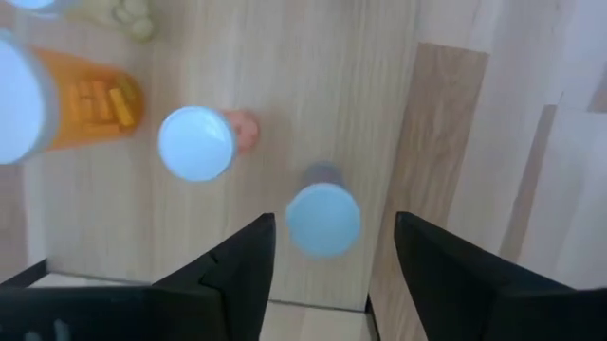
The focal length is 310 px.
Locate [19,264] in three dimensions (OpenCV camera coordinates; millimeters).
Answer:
(-228, 73, 242)

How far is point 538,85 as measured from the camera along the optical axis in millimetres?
204

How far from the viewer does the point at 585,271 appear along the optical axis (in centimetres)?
22.8

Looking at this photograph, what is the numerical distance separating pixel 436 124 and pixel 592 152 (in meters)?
0.111

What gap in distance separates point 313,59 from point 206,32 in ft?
0.197

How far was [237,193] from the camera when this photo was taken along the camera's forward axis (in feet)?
0.613

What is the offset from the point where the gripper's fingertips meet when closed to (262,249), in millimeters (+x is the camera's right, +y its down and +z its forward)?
(-22, 2, -24)

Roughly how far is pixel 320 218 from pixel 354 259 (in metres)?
0.100

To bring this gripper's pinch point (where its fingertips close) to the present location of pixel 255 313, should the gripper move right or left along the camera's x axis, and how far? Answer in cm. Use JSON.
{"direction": "left", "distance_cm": 2.4}

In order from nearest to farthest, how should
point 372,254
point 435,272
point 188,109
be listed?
1. point 435,272
2. point 188,109
3. point 372,254

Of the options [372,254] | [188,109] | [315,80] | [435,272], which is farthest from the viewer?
[372,254]

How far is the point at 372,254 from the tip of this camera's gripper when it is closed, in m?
0.100

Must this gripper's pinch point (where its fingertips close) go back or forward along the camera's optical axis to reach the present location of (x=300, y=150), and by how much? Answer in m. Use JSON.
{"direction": "forward", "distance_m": 0.069}

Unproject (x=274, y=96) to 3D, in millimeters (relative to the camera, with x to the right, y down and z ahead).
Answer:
(-18, -43, 172)

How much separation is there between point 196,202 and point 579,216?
0.267m

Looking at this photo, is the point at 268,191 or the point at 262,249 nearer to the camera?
the point at 262,249

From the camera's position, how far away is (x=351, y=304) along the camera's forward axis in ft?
0.681

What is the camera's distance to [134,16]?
15.4cm

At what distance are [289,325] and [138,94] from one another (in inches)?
6.92

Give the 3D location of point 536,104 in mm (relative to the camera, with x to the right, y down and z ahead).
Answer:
(156, -47, 206)

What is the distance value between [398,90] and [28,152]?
16.5cm

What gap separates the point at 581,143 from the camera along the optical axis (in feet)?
0.690

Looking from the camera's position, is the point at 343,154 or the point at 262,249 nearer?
the point at 262,249

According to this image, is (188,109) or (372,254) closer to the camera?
(188,109)

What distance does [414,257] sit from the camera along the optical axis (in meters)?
0.089

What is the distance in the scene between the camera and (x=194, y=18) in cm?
16.5

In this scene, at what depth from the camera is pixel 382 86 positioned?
0.168 meters
